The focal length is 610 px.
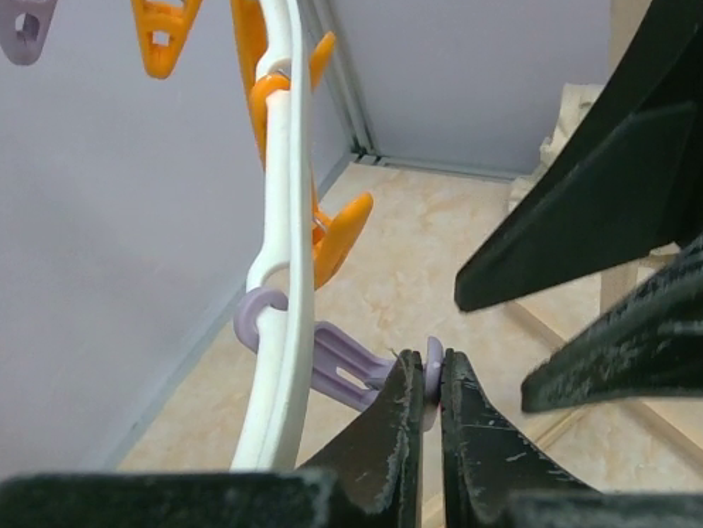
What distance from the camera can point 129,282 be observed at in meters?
0.641

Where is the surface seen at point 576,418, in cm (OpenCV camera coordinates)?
(19.4, 13.3, 50.1)

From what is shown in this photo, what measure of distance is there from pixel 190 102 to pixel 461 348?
37.8 centimetres

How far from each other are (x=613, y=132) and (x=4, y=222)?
1.701ft

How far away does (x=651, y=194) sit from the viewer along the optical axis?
16.5cm

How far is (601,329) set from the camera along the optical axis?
0.129 metres

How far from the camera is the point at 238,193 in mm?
742

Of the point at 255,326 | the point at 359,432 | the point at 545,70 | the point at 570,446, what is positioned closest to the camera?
the point at 359,432

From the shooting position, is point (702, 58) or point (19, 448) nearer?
point (702, 58)

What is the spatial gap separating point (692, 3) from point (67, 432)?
0.624 metres

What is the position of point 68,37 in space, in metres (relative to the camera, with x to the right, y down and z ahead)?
(-0.234, -0.189, 0.554)

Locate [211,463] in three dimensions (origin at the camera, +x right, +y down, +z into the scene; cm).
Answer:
(-12.8, 18.6, 58.3)

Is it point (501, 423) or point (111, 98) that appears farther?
point (111, 98)

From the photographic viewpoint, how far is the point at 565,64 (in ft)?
2.210

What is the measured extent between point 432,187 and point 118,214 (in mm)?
363

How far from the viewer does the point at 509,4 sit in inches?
25.94

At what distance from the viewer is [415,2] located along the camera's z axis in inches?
28.29

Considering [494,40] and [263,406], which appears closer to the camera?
[263,406]

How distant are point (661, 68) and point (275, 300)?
108 millimetres

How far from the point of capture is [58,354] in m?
0.591

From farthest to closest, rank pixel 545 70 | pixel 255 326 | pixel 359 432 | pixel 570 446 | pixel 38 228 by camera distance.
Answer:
pixel 545 70
pixel 38 228
pixel 570 446
pixel 255 326
pixel 359 432

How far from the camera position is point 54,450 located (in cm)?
59.9

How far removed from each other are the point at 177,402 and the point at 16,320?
0.554 feet
